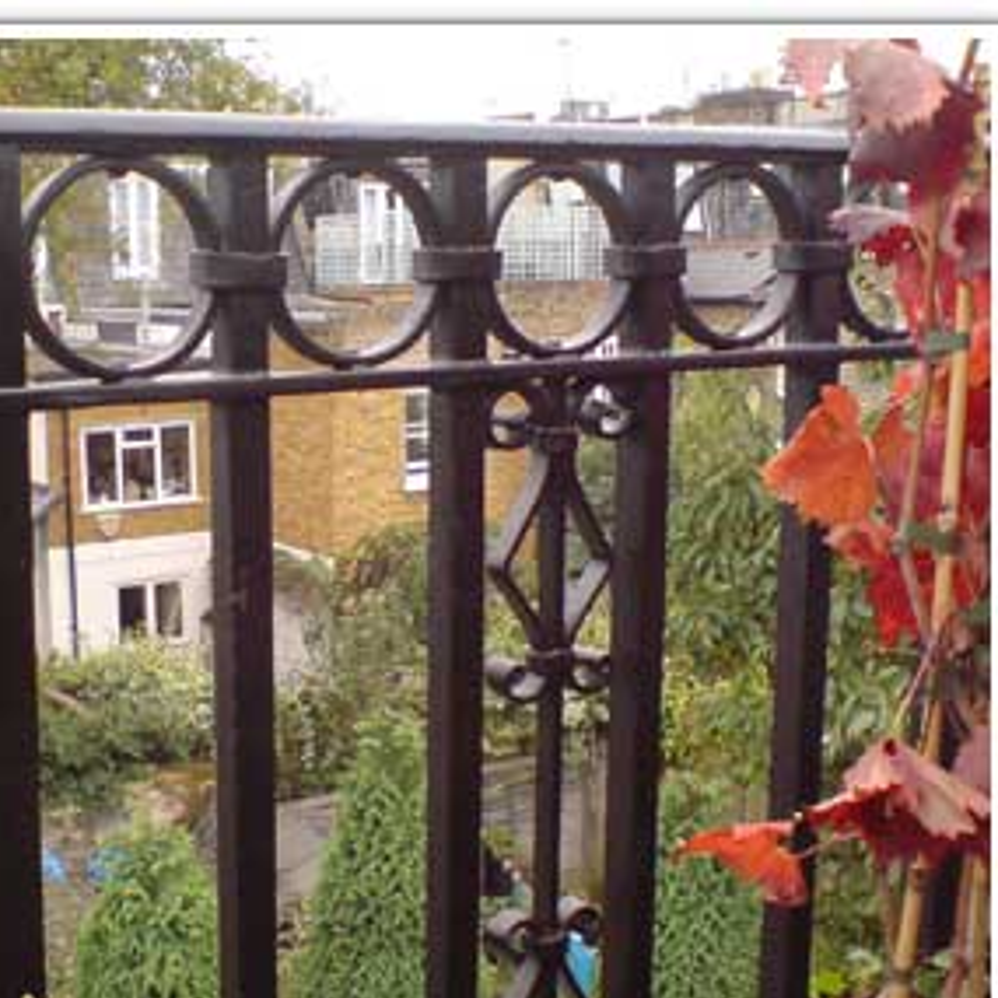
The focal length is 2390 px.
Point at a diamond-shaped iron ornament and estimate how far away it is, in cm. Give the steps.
Position in the image: (579, 590)
Edges: (534, 698), (551, 428)
Apparent size = √((551 - 534)² + (698 - 428)²) = 271 px
Actual size ≈ 17.0 cm
Distance from the camera = focal length × actual size / apparent size = 2390 × 17.0 / 271 = 149.9 cm
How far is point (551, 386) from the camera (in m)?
1.47
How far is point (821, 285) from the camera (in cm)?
156.2
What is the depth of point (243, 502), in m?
1.37
